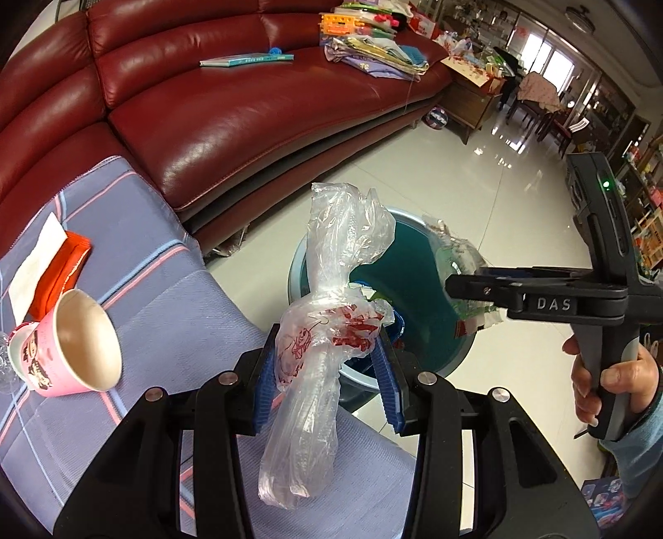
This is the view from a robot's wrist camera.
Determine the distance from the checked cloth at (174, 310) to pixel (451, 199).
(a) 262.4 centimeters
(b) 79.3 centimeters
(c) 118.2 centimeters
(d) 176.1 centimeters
(c) 118.2 centimeters
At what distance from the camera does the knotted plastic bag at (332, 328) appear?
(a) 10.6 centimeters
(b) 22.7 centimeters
(a) 10.6 centimeters
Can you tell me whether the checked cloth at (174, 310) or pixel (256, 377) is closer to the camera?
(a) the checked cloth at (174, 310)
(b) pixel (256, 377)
(b) pixel (256, 377)
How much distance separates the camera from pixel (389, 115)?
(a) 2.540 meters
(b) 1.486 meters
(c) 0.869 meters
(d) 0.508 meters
(c) 0.869 meters
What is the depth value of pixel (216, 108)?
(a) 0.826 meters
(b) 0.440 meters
(b) 0.440 meters
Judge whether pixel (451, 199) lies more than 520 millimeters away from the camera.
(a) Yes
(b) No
(a) Yes
